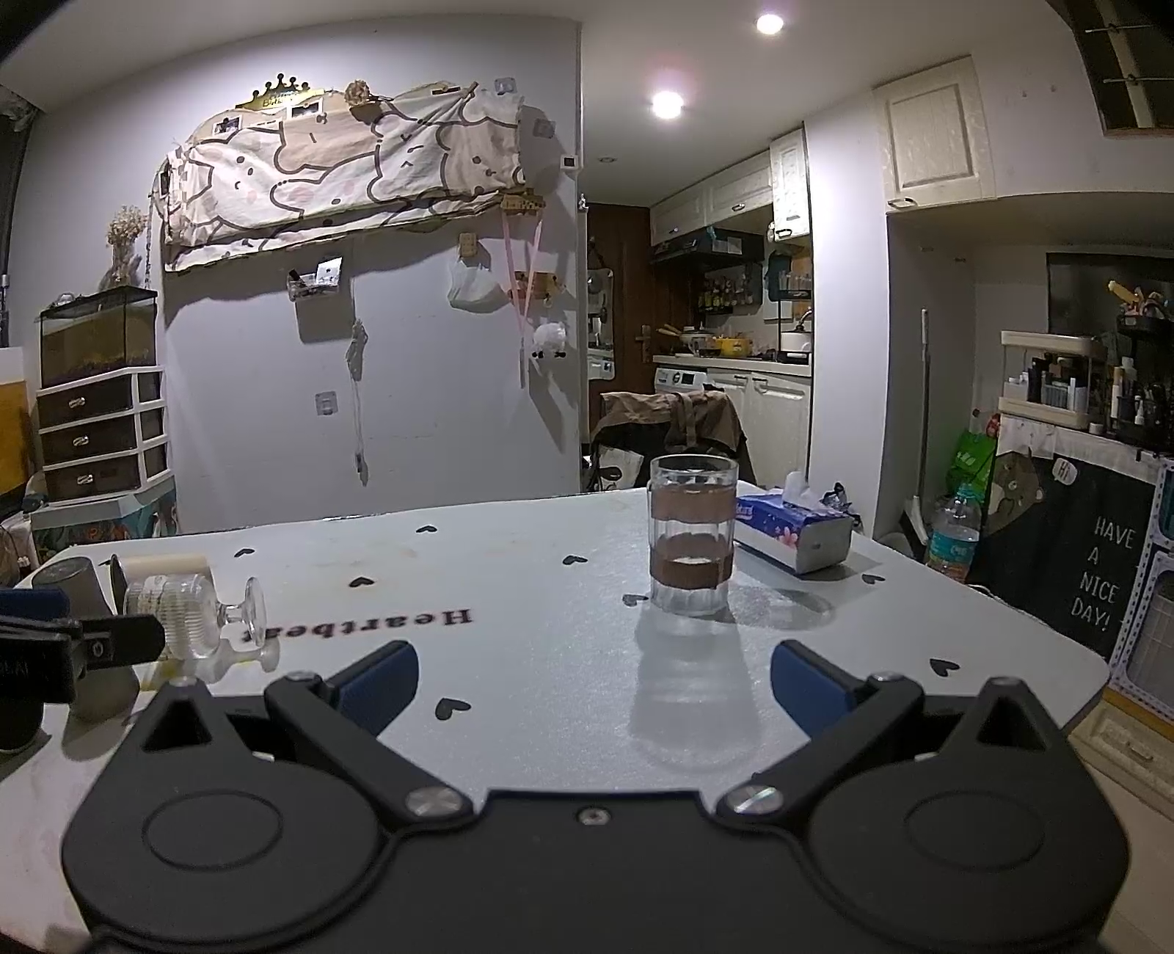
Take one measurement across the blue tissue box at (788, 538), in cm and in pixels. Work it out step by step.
Real span ≈ 6.1 cm
Edges: (780, 562), (799, 506)
Apparent span = √((799 − 780)² + (562 − 506)²) = 59 px
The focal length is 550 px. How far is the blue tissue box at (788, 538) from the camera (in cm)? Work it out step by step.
Depth = focal length × real span ÷ apparent span = 550 × 6.1 ÷ 59 = 56.9 cm
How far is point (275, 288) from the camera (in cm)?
109.1
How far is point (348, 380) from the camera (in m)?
1.223
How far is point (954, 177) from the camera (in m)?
1.133
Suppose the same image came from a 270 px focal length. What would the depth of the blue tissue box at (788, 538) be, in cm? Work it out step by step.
Depth = focal length × real span ÷ apparent span = 270 × 6.1 ÷ 59 = 27.9 cm
